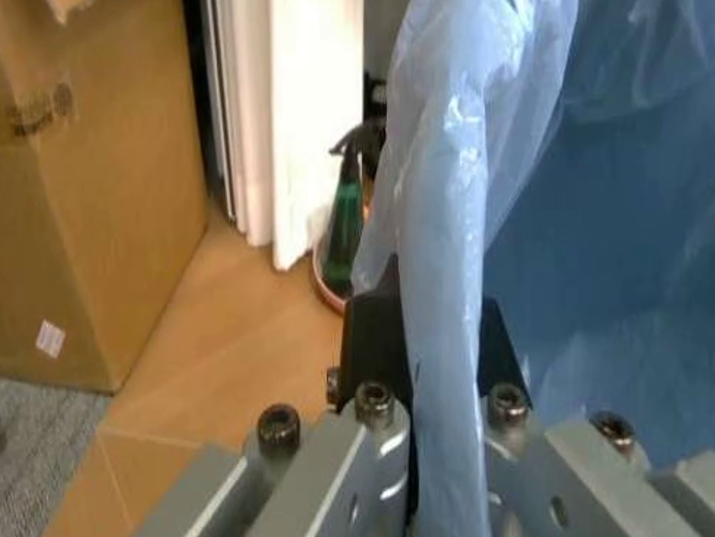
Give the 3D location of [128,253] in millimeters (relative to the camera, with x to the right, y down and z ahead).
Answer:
(-314, -16, 665)

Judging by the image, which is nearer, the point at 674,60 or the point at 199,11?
the point at 674,60

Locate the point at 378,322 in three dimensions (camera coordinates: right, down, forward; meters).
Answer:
(0.005, 0.010, 0.116)

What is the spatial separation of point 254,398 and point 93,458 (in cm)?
20.7

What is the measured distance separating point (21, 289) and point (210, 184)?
40.1 centimetres

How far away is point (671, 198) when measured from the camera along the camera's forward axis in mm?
191

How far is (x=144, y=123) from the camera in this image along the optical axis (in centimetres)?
67.5

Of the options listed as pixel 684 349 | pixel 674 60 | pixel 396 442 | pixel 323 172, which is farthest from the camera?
pixel 323 172

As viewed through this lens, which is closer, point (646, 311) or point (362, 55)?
point (646, 311)

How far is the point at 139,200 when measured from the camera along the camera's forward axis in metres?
0.681

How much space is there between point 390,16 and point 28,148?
85.5 centimetres

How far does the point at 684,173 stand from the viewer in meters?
0.186

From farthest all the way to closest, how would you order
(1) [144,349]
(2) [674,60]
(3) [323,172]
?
(3) [323,172] → (1) [144,349] → (2) [674,60]

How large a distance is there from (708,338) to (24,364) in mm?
773

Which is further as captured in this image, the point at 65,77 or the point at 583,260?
the point at 65,77

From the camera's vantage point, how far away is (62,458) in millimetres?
615

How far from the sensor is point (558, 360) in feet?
0.749

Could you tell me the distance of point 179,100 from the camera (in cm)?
75.4

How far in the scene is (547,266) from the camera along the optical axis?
0.217 metres

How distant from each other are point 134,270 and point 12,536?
0.275 m

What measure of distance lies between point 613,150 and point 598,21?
42mm

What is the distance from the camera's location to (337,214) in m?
0.755

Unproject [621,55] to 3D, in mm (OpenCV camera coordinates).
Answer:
(98, -59, 172)
